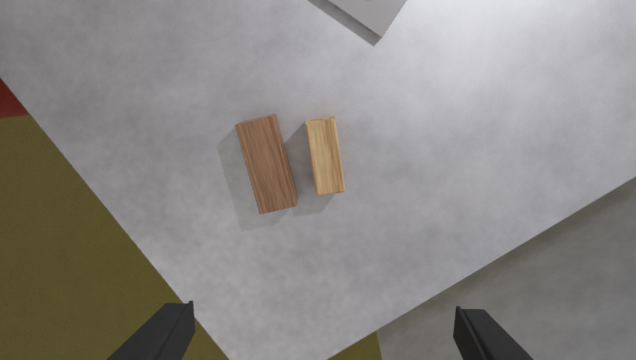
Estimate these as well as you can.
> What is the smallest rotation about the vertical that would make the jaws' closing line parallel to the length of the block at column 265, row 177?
76°
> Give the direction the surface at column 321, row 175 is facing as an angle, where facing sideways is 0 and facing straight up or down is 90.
90°
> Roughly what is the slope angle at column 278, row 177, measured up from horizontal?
0°
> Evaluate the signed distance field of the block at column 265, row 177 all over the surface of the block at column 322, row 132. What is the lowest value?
0.7 in
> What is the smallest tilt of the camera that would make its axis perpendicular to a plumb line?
77°
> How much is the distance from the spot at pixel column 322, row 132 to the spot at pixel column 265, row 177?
2.2 in
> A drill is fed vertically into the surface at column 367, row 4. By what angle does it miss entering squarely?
0°
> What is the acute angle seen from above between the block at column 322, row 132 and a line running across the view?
82°
